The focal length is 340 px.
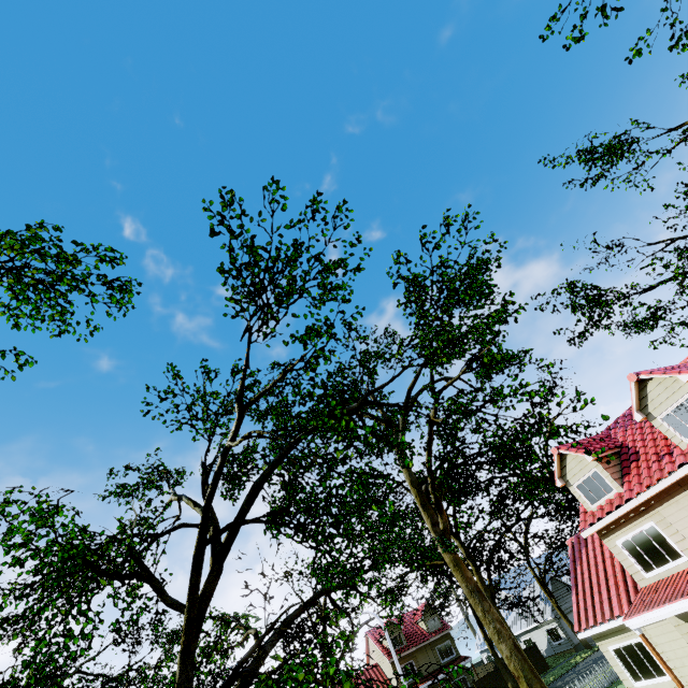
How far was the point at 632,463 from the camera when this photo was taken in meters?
14.3

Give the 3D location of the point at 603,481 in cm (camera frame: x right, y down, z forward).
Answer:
(1116, 589, 1478)

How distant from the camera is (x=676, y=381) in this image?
12305mm

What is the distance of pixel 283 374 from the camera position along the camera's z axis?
6.40 meters

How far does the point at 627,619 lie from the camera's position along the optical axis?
12.4 metres

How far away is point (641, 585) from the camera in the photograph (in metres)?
13.7

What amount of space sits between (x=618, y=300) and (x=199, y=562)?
27108mm

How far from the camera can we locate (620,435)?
16.2 metres

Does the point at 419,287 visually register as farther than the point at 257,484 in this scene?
Yes

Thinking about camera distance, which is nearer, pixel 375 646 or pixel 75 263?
pixel 75 263

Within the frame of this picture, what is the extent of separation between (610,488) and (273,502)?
14006mm

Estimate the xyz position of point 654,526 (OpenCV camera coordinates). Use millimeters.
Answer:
(11925, 7006, 13227)

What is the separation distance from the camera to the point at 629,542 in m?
14.0

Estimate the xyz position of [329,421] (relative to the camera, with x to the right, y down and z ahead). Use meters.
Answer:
(-0.26, 1.40, 6.18)

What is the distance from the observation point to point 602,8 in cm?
1223

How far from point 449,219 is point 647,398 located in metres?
11.8

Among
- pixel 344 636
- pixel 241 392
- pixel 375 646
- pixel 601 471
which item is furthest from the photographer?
pixel 375 646

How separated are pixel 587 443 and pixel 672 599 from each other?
6.37 meters

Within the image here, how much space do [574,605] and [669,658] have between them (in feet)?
13.0

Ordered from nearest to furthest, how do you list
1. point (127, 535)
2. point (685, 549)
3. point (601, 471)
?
point (127, 535) < point (685, 549) < point (601, 471)

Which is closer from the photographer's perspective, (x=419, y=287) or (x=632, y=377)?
(x=632, y=377)

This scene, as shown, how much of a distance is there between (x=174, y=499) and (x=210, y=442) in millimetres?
2440

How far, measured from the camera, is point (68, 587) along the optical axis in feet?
22.6
